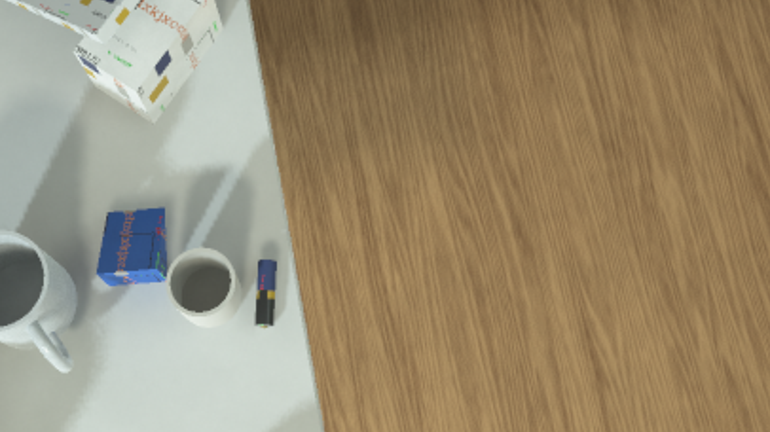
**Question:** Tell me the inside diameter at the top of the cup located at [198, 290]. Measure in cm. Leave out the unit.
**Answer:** 4.4

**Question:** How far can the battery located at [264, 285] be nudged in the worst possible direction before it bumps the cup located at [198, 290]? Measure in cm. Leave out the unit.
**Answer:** 1.2

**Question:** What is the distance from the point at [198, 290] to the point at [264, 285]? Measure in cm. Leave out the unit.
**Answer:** 5.3

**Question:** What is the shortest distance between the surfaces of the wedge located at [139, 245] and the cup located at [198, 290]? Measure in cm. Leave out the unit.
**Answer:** 1.0

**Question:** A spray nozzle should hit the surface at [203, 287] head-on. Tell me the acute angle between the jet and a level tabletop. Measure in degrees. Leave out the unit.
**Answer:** 90

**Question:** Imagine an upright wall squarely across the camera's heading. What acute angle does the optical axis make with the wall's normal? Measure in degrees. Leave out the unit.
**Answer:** 77

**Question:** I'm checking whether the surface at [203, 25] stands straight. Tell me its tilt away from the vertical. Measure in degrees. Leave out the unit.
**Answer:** 0

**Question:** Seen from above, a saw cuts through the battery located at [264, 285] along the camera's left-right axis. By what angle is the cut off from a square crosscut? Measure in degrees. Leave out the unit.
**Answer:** 0

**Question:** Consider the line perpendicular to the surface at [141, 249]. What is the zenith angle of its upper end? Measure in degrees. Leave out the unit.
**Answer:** 42

